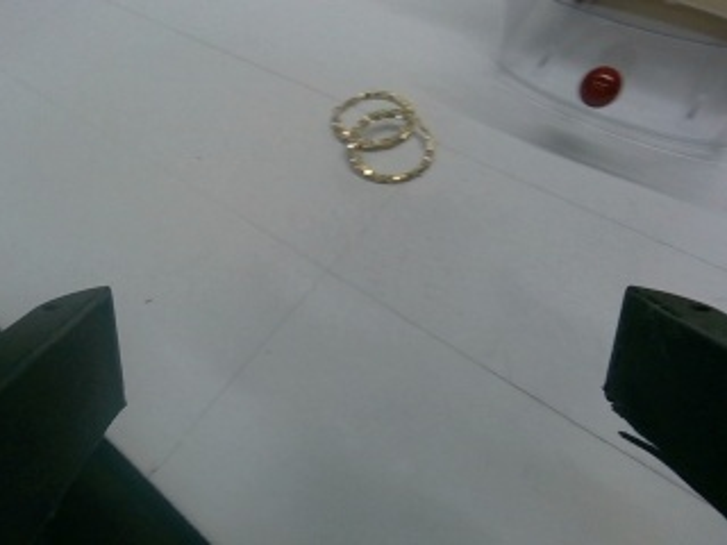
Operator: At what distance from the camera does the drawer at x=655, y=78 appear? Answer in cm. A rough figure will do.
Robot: Roughly 27 cm from the viewpoint.
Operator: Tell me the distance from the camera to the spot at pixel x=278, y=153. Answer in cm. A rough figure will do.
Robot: Its depth is about 26 cm.
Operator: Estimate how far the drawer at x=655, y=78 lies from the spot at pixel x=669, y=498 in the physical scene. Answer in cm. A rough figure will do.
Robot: Looks like 21 cm.
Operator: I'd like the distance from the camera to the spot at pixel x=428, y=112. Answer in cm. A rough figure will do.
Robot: Around 27 cm.
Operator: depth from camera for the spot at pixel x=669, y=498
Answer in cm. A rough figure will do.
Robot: 17 cm, roughly.
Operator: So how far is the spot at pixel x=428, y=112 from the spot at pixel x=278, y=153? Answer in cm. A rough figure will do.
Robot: approx 8 cm
